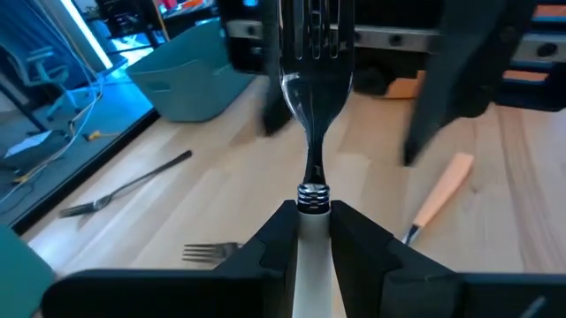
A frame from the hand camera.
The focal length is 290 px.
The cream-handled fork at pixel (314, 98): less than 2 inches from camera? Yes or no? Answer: No.
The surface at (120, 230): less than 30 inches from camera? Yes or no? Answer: Yes.
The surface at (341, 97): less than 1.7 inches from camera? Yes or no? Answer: No.
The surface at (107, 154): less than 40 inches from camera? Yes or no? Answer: Yes.
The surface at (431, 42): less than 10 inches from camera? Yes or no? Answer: Yes.
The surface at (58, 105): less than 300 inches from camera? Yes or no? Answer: Yes.
